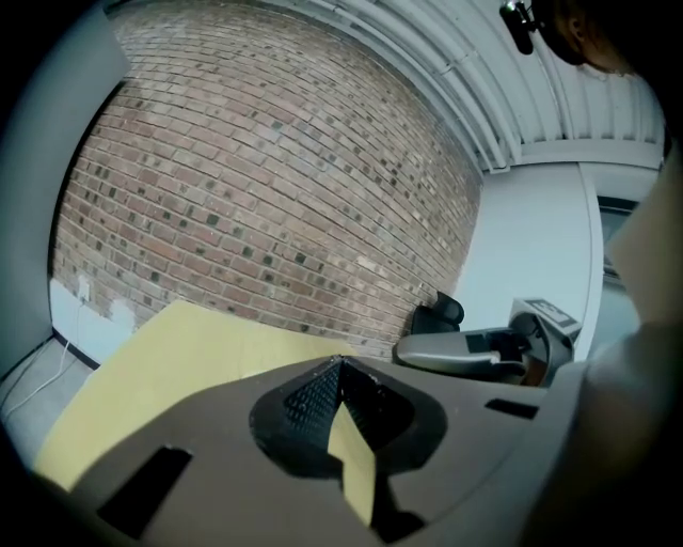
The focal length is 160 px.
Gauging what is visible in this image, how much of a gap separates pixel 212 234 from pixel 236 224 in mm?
103

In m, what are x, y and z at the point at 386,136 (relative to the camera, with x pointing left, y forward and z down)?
(-0.262, 0.756, -0.807)

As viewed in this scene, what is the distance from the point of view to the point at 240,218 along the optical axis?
559 millimetres

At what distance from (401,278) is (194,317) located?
1006 millimetres

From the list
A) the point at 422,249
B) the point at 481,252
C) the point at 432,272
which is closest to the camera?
the point at 422,249

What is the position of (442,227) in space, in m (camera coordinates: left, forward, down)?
(-0.755, 1.075, -0.354)

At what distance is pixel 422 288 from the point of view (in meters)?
1.087

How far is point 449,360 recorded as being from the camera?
0.306 feet

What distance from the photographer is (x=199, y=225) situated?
494 mm

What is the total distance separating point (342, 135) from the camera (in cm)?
65.5

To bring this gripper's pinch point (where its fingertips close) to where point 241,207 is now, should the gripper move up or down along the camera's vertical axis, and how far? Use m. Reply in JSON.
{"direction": "up", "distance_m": 0.316}

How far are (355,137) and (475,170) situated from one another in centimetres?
151.0

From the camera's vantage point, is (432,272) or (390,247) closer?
(390,247)

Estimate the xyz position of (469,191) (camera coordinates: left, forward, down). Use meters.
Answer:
(-1.216, 1.210, -0.789)

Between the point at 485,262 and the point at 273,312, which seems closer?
the point at 273,312

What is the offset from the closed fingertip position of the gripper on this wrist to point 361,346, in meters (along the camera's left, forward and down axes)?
(-0.111, 0.835, 0.398)

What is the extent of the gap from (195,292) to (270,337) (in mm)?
412

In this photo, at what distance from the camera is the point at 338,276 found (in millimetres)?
787

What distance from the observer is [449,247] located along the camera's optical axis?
1.162 m

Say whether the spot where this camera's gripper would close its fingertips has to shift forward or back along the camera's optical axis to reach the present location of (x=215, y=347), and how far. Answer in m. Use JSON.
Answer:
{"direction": "forward", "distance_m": 0.175}

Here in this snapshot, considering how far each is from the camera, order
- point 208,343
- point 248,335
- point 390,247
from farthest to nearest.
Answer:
point 390,247
point 248,335
point 208,343

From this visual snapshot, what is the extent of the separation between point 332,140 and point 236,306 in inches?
34.56

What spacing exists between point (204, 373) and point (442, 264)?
4.667 feet

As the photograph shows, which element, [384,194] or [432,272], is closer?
[384,194]

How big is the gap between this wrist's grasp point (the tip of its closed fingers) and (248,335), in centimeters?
40.9

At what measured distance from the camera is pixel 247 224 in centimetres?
57.5

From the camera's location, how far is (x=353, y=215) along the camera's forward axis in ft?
2.493
